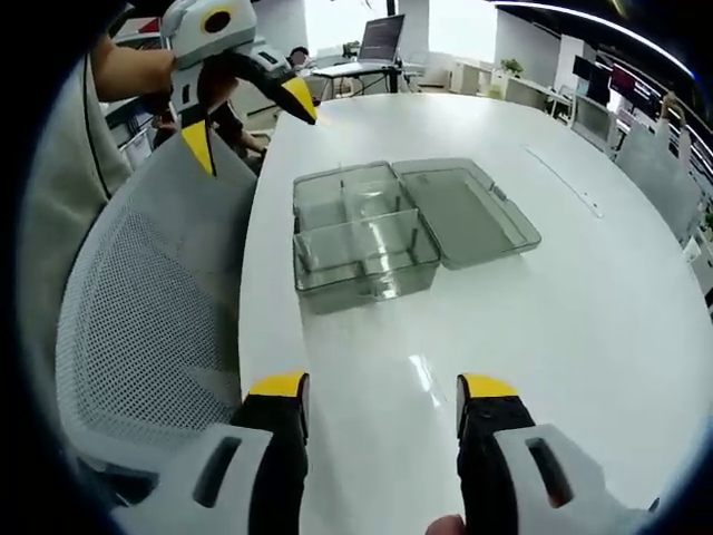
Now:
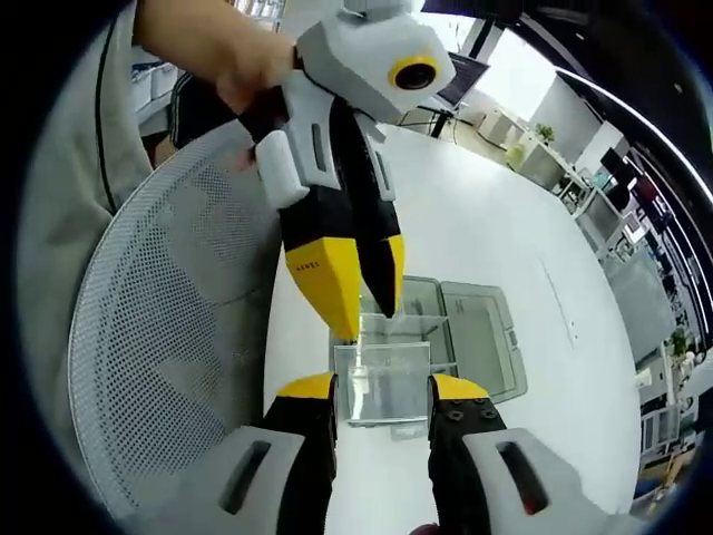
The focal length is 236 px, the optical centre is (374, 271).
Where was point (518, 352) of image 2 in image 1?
[511, 203]
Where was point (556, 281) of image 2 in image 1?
[551, 162]
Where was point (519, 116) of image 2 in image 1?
[480, 60]
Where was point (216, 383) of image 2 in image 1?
[199, 313]
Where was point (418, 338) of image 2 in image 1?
[389, 221]
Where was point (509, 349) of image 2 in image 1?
[499, 204]
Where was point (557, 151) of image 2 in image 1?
[531, 79]
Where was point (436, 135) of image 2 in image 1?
[393, 92]
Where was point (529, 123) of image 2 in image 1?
[494, 63]
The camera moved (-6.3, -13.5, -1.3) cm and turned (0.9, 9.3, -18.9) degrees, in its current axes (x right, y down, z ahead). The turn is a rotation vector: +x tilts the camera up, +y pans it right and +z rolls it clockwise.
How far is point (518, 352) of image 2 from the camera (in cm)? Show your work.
In image 1: (511, 203)
Lens distortion: too large to triangulate
Estimated depth: about 26.6 cm
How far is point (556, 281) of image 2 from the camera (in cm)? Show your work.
In image 1: (551, 162)
Lens distortion: too large to triangulate
Estimated depth: about 46.7 cm
